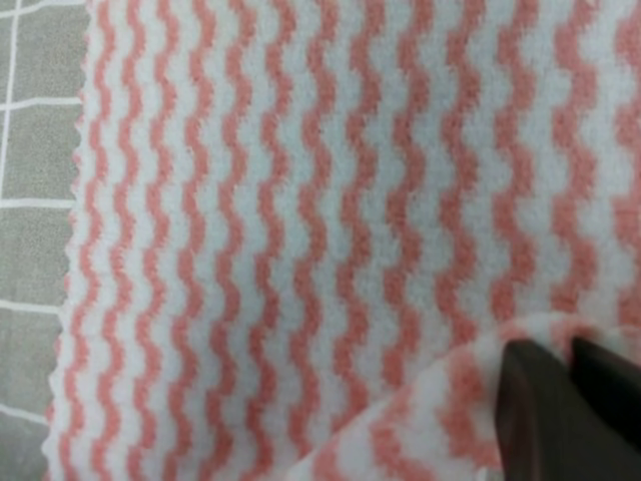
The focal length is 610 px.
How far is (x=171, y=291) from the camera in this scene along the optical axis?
0.666 feet

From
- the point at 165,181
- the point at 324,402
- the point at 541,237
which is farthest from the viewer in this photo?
the point at 165,181

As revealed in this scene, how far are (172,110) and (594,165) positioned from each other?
132 millimetres

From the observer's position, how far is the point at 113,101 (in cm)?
21.7

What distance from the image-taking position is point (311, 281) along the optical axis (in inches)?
7.17

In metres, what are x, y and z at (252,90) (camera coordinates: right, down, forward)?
(-0.018, -0.054, 0.195)

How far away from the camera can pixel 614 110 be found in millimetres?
153

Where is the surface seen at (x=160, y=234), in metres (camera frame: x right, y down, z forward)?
(-0.050, -0.008, 0.205)

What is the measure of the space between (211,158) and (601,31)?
117 mm

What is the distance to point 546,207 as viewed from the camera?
0.515 ft

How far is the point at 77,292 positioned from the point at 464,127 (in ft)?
0.472

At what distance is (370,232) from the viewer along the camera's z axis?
0.176m

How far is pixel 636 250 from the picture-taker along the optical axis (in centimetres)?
14.8

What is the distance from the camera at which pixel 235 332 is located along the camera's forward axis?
0.192 metres

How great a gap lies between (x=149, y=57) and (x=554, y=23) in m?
0.130

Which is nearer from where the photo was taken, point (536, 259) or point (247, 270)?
point (536, 259)

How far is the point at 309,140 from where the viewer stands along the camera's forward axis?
186mm

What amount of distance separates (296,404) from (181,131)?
0.097m

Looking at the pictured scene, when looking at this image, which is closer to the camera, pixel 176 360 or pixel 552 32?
pixel 552 32

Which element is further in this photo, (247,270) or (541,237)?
(247,270)

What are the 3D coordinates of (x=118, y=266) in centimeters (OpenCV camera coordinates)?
(-6.6, 0.3, 21.2)

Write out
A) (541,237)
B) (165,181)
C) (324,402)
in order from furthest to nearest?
(165,181) > (324,402) > (541,237)

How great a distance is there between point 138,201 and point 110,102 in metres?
0.039
